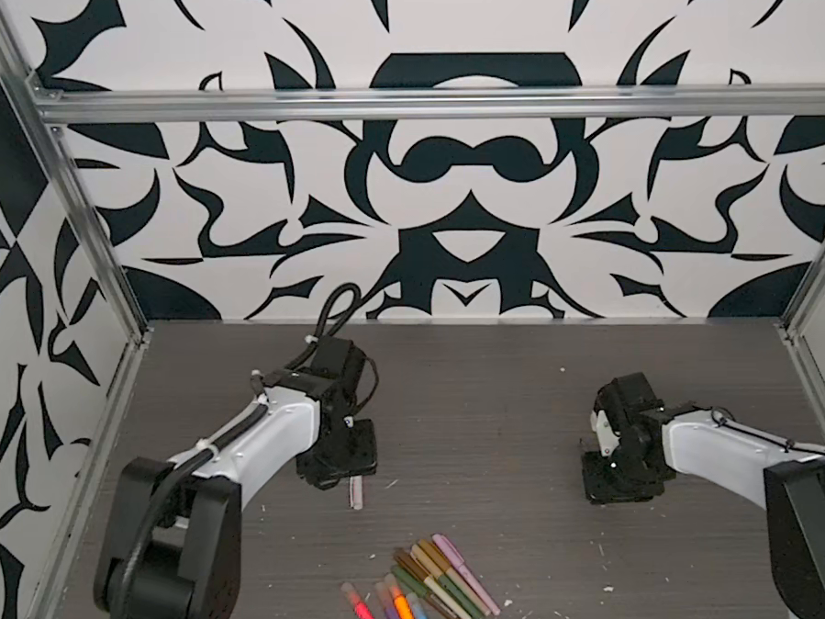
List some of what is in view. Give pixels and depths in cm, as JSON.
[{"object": "tan pen ochre cap", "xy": [422, 542], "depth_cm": 95.5}, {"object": "cream pen brown cap", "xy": [401, 556], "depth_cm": 94.3}, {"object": "brown pen green cap", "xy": [415, 587], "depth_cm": 91.5}]
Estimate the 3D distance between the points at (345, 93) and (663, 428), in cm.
62.4
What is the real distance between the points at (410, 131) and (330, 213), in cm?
18.9
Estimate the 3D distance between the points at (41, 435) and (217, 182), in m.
0.45
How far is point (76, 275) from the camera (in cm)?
109.5
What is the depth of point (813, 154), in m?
1.03
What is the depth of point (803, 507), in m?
0.54
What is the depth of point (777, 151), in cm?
102.9
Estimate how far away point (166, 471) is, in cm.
54.4
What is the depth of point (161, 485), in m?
0.55
